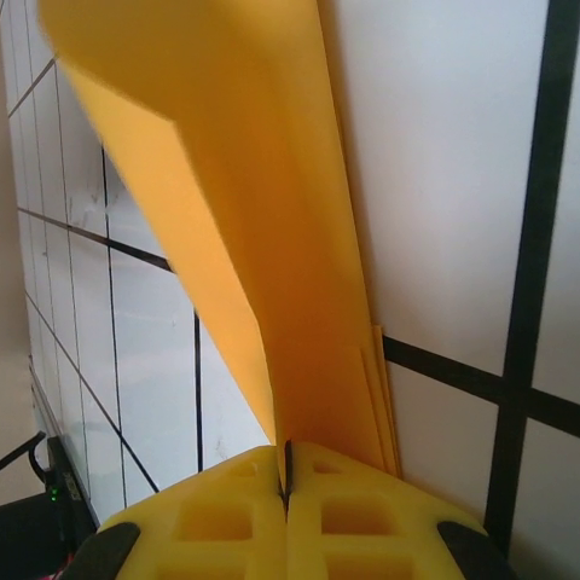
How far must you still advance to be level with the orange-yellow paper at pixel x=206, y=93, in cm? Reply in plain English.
For the fingertips to be even with the orange-yellow paper at pixel x=206, y=93, the arm must advance 1.9 centimeters.
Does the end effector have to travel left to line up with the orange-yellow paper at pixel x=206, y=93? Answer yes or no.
Yes.
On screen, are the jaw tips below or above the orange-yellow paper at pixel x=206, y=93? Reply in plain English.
In the frame, the jaw tips are below the orange-yellow paper at pixel x=206, y=93.
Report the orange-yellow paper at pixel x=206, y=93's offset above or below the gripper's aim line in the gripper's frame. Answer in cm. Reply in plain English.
The up/down offset of the orange-yellow paper at pixel x=206, y=93 from the tool axis, in the gripper frame, is 6.7 centimeters up.
